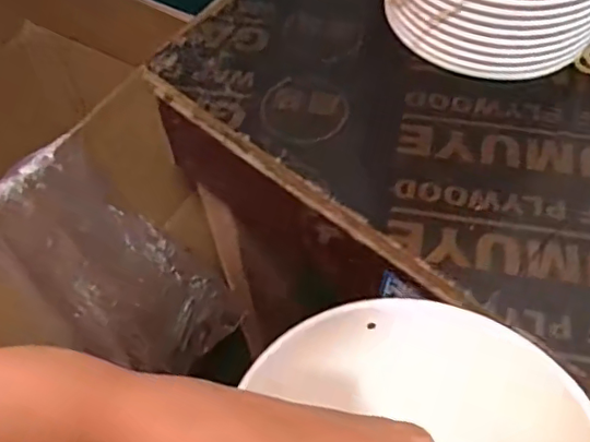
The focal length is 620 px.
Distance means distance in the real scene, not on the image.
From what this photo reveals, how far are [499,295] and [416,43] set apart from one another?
8.19 inches

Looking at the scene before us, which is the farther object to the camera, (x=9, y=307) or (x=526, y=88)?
(x=9, y=307)

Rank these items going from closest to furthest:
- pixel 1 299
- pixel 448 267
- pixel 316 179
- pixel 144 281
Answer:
pixel 448 267 → pixel 316 179 → pixel 1 299 → pixel 144 281

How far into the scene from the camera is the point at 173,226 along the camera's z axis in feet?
2.745

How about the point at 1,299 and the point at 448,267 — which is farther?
the point at 1,299

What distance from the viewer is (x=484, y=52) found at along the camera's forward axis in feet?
1.468

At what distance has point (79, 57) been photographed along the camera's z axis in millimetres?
1016

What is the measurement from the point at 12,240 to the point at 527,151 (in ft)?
1.503

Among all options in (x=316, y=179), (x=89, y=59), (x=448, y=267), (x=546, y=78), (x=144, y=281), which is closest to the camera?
(x=448, y=267)

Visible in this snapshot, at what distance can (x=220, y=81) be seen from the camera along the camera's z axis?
18.29 inches

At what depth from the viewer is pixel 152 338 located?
711 mm

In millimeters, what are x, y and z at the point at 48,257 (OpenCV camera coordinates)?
(-256, 37, 634)

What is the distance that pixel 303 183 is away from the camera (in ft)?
1.376

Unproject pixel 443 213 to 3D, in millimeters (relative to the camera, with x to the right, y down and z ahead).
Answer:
(95, -5, 396)

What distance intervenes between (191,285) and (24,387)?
44.9 centimetres

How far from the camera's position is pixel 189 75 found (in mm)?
466

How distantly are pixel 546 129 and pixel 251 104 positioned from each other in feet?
0.683

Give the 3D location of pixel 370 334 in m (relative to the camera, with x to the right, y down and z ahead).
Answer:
(0.041, 0.061, 0.331)

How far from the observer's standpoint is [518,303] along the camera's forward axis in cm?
36.0

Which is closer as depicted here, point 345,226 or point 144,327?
point 345,226

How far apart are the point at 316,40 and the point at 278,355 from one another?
0.281 metres

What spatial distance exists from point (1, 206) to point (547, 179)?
45.6 cm

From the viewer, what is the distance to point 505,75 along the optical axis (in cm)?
45.8
